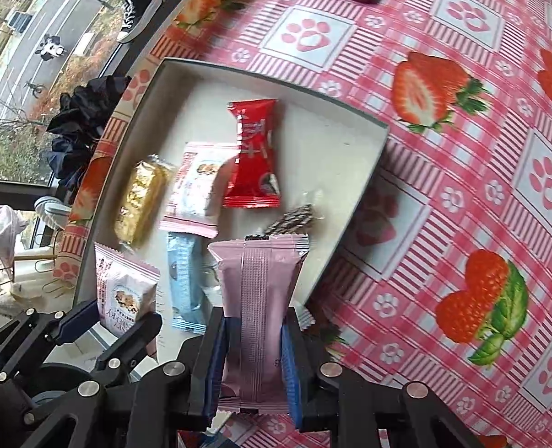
At what distance from the camera does pixel column 439, row 387 appear? In centimetres, please.
Answer: 19.4
Figure out the depth difference between pixel column 462, row 235 and the closer plain pink snack bar at column 257, row 296
In centimetres, please.
Answer: 9.8
At what distance from the camera does the light blue bar at column 186, row 283 appear? In centimetres, please.
Answer: 23.8
Estimate the camera's range to pixel column 182, row 233. In centimetres, please.
Answer: 24.0
Can you tell how far pixel column 32, row 298 is from the camera? In centimetres, please.
Answer: 64.5
So how far away from us is pixel column 266, row 30 in this picture? In centimetres, please.
Answer: 25.1
Pixel column 256, row 23 — depth? In centimetres, please.
Answer: 25.4
So how far away from us is pixel column 315, row 265 in this picture? In centimetres, please.
Answer: 22.7
